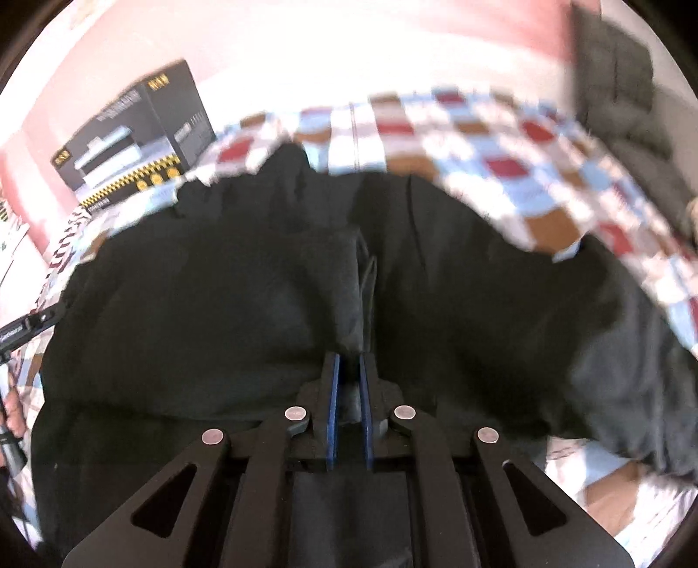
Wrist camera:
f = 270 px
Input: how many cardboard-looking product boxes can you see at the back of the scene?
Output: there's just one box back there.
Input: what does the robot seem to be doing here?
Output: it looks like it's handling or folding a black piece of clothing laid out on a patterned surface.
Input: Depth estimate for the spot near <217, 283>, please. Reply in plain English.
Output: The camera is 16.7 centimetres from the spot near <217, 283>.
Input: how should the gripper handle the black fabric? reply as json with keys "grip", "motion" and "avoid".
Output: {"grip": "pinch an edge or a raised fold of the cloth", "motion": "lift slowly and lay it down smoothly", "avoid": "yanking it or bunching it up"}
